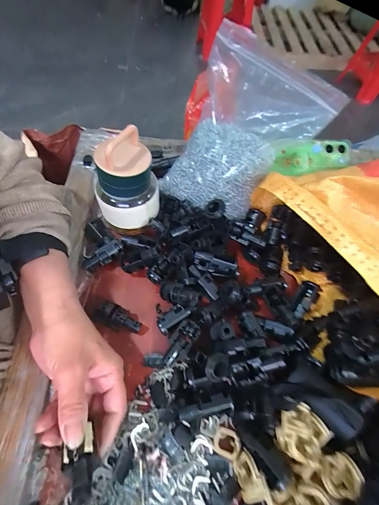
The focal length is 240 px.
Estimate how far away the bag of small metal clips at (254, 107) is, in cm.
30.2
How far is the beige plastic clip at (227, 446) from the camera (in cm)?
23.4
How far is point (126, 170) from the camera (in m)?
0.258
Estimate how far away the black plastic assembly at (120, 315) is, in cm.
28.0
